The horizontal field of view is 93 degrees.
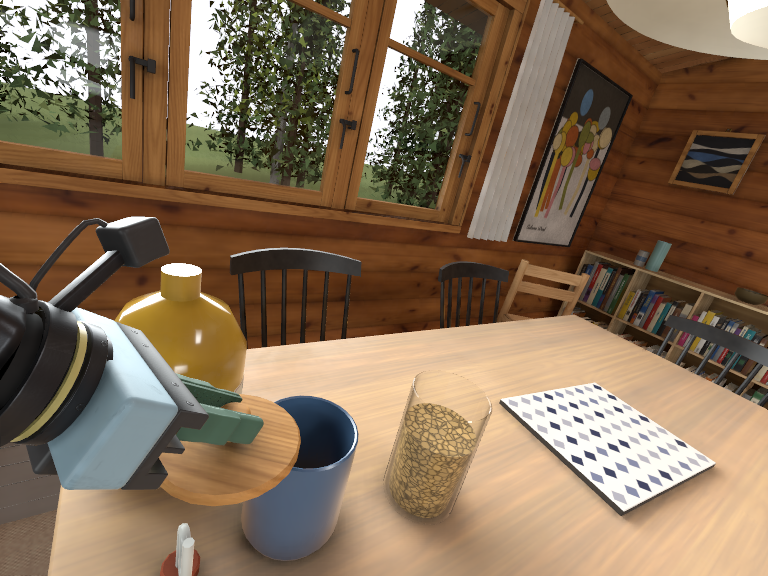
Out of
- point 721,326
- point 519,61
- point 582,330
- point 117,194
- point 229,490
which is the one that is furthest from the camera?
point 721,326

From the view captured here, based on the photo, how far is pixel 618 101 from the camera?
229.1cm

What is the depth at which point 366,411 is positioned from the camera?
632 millimetres

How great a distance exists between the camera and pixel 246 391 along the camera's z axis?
0.609m

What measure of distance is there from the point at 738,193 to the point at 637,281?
2.354 ft

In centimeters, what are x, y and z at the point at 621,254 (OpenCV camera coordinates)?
(174.2, -24.6, 267.2)

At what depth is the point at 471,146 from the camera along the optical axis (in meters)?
1.816

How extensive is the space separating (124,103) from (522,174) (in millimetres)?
1754

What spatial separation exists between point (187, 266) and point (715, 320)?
2672mm

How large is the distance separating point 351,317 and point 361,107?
0.951m

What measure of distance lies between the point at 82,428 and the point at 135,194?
1.189 m

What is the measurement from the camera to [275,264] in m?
1.041

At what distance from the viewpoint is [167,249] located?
0.220 metres

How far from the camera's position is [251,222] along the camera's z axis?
1.380 m

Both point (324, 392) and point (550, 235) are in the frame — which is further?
point (550, 235)

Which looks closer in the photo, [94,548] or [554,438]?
[94,548]

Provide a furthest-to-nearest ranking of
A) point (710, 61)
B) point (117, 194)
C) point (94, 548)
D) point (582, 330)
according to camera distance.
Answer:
point (710, 61)
point (582, 330)
point (117, 194)
point (94, 548)

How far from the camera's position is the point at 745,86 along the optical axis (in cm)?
213.8

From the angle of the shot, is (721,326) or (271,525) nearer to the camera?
(271,525)

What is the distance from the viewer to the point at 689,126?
2.344 metres

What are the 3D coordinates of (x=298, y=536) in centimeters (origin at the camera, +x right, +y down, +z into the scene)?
(-8.6, 24.9, 36.6)

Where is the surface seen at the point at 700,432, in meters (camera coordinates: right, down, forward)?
(0.721, 0.329, 0.830)

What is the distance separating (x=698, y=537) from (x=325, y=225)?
54.77 inches
